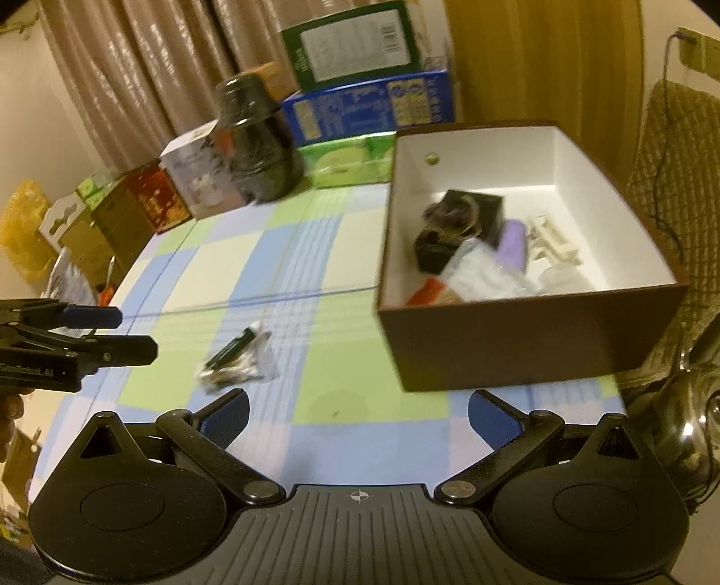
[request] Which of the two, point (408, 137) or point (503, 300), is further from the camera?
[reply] Point (408, 137).
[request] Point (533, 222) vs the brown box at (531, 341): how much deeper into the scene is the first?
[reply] 14.0cm.
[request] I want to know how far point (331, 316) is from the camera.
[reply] 40.1cm.
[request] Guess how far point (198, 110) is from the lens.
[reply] 133.1cm.
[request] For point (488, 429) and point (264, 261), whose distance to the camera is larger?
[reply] Point (264, 261).
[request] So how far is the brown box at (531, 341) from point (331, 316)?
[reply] 23.7cm.
